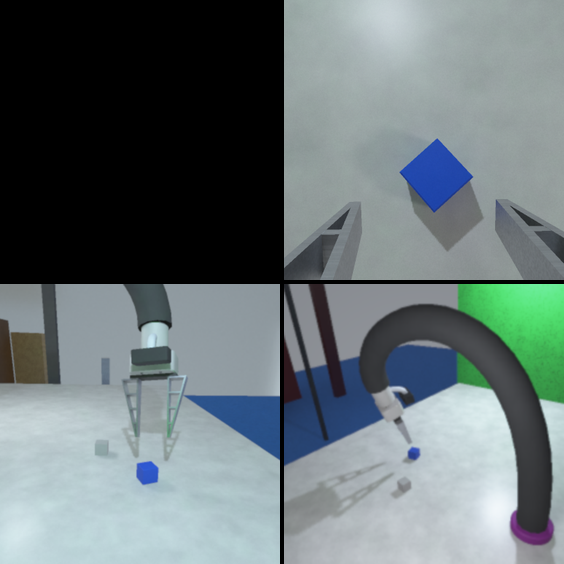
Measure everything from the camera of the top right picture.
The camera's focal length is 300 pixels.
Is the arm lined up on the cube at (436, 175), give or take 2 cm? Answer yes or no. yes
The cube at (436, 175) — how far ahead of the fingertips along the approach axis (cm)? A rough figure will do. 5 cm.
